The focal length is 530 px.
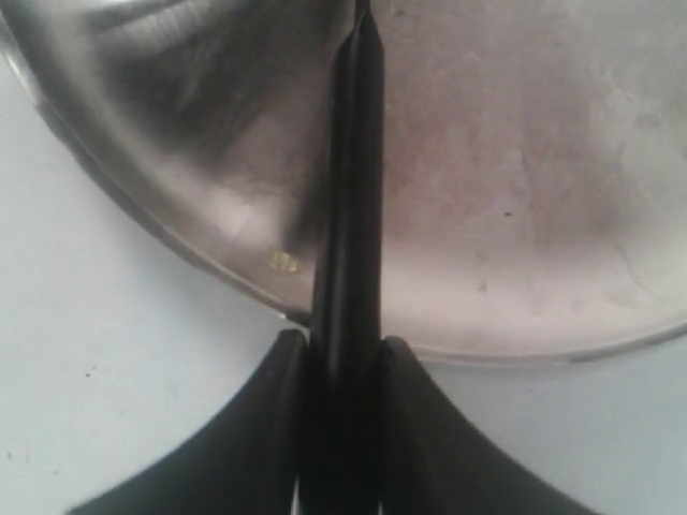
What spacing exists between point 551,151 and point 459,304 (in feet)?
0.149

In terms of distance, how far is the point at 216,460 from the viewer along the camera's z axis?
6.6 cm

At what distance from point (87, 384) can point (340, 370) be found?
0.226ft

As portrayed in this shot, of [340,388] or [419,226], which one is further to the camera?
[419,226]

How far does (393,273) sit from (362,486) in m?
0.051

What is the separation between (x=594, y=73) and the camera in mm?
136

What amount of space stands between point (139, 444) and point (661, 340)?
0.453 feet

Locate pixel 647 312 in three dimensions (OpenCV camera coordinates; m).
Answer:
(0.080, 0.020, 0.140)

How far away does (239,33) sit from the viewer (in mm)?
129

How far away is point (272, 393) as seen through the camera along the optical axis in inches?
3.30

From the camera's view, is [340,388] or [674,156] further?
[674,156]

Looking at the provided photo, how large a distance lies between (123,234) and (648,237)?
13.4 cm

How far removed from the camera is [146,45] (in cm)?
12.7

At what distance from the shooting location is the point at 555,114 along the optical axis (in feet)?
0.445

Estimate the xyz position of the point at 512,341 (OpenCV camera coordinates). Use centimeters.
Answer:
(4.4, 2.7, 13.7)

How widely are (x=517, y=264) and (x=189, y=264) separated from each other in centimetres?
8.3

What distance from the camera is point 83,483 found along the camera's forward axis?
0.133 metres

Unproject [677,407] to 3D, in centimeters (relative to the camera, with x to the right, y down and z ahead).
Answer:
(9.0, 4.6, 14.3)

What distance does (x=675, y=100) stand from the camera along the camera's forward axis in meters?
0.138

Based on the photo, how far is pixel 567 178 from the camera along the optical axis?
13.6 cm

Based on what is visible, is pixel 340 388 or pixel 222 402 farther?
pixel 222 402
